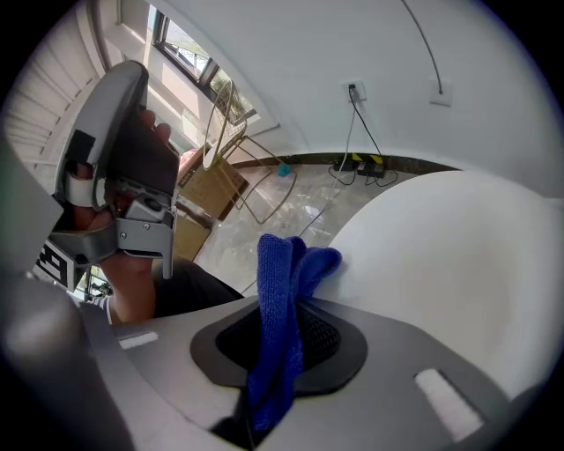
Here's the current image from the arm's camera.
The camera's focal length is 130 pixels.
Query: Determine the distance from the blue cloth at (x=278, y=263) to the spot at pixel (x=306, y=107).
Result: 82.8 centimetres
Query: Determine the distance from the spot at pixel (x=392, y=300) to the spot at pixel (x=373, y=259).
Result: 3.9 centimetres
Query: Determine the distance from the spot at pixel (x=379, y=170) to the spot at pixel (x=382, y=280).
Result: 71.5 centimetres
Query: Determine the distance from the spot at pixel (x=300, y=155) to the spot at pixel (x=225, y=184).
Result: 68.7 centimetres
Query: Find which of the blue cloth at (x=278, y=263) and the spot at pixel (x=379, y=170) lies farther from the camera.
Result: The spot at pixel (x=379, y=170)
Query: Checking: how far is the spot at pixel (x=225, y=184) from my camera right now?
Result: 109.5 centimetres
